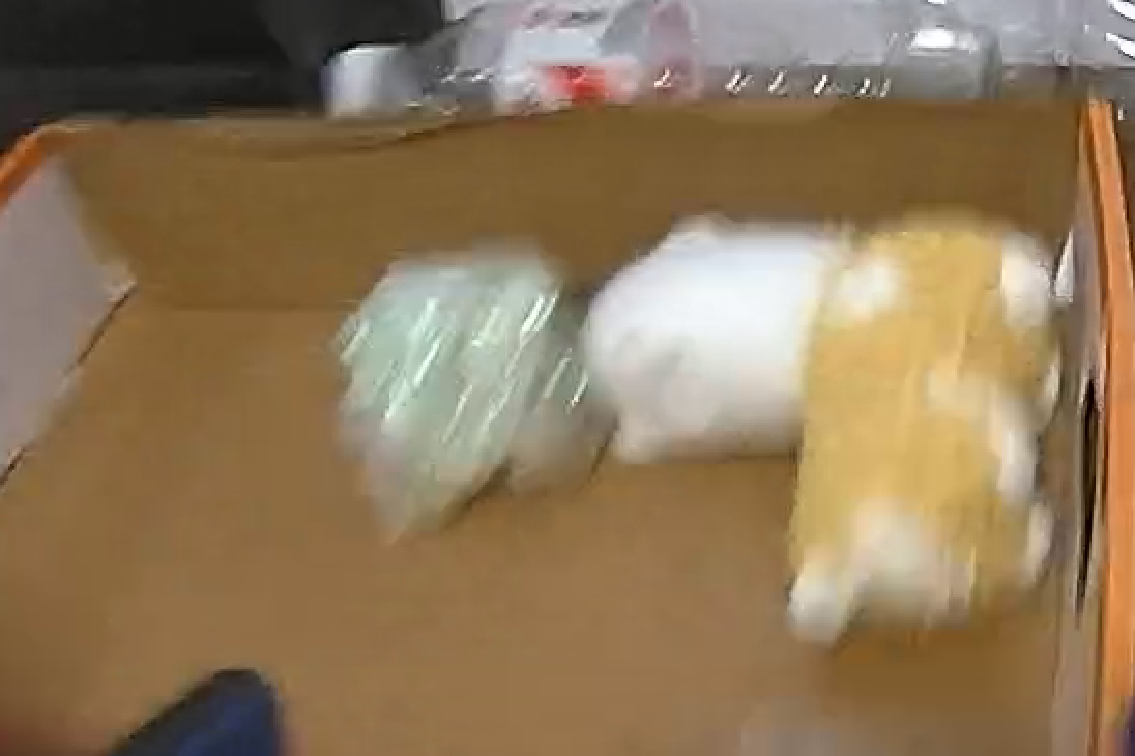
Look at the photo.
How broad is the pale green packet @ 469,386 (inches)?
2.4 inches
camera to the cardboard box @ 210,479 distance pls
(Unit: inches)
16.5 inches
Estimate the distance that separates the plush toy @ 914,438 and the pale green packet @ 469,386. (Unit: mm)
111 millimetres
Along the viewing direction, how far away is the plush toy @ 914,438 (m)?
0.324 metres
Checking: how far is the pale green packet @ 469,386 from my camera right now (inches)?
14.5 inches
